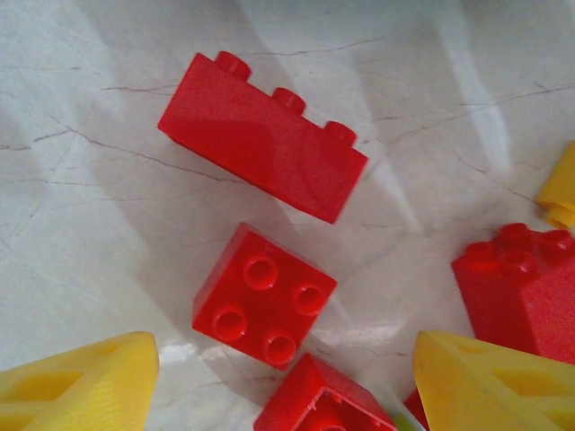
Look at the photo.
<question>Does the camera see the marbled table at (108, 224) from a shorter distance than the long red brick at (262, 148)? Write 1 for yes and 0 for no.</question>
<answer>0</answer>
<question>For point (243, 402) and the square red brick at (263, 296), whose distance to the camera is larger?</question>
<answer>point (243, 402)</answer>
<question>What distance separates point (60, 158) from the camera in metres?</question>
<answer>0.101</answer>
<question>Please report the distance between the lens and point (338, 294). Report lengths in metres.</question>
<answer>0.126</answer>
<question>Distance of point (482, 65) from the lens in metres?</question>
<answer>0.126</answer>
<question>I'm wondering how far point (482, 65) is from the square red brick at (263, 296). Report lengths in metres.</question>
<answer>0.112</answer>
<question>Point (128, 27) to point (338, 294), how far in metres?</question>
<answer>0.107</answer>
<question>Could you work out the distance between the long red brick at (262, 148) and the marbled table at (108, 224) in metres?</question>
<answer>0.057</answer>
